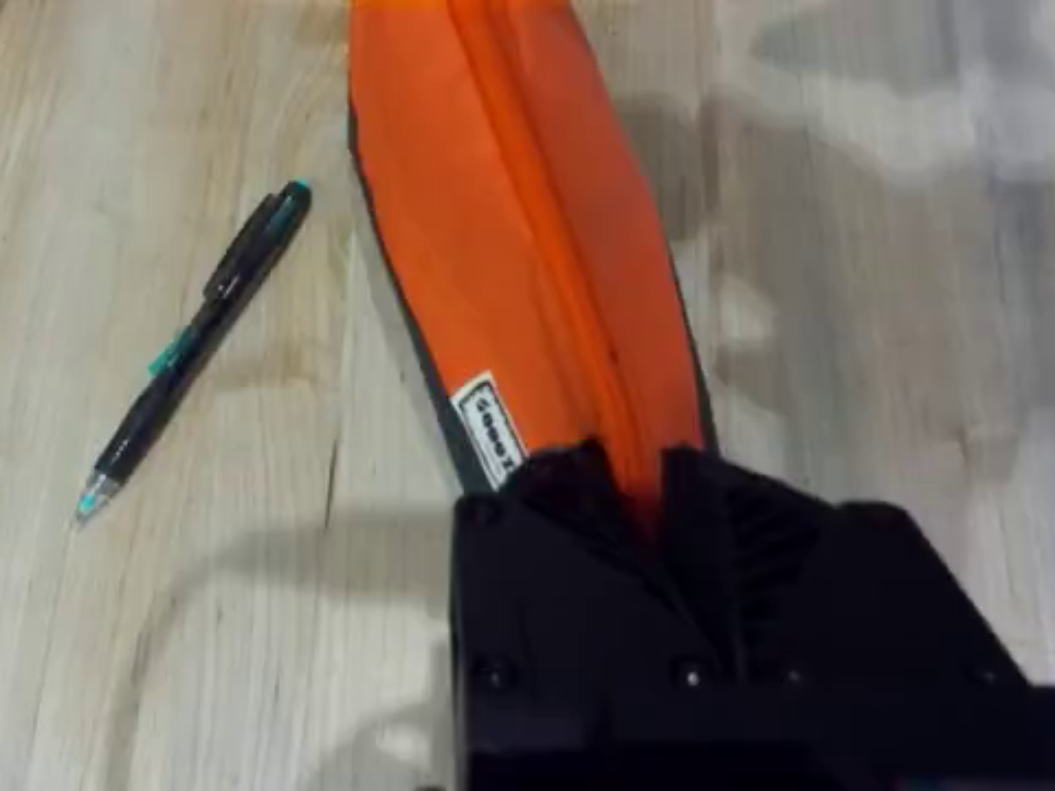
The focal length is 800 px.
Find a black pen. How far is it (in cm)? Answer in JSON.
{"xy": [267, 231], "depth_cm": 29.8}
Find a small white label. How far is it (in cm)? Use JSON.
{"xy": [478, 403], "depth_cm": 21.3}
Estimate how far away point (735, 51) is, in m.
0.311
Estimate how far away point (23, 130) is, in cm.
32.9
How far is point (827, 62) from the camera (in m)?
0.307
